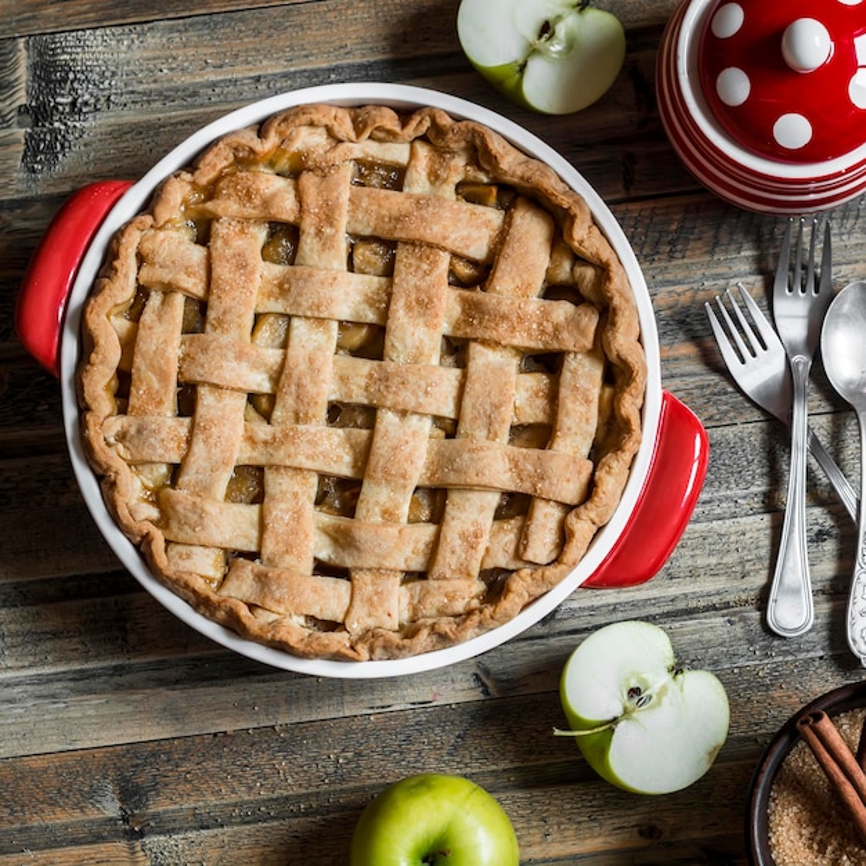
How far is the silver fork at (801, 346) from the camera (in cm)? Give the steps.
Edge pixels: (803, 219), (795, 637)
True span ≈ 19.4 cm
Apparent span = sqrt((803 - 795)^2 + (637 - 219)^2) = 418 px
Focal length ≈ 2080 px
Depth = focal length * true span / apparent span = 2080 * 19.4 / 418 = 96.5 cm
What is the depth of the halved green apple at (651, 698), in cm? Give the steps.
Edge pixels: (572, 652), (708, 770)
True span ≈ 8.2 cm
Apparent span = sqrt((708 - 572)^2 + (770 - 652)^2) = 180 px
Depth = focal length * true span / apparent span = 2080 * 8.2 / 180 = 94.8 cm
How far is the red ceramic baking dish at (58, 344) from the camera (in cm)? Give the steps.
Edge pixels: (86, 505), (636, 256)
True span ≈ 26.4 cm
Apparent span = sqrt((636 - 86)^2 + (505 - 256)^2) = 604 px
Depth = focal length * true span / apparent span = 2080 * 26.4 / 604 = 90.9 cm
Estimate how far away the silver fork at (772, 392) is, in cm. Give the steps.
Edge pixels: (737, 283), (856, 522)
True span ≈ 12.5 cm
Apparent span = sqrt((856 - 737)^2 + (522 - 283)^2) = 267 px
Depth = focal length * true span / apparent span = 2080 * 12.5 / 267 = 97.4 cm
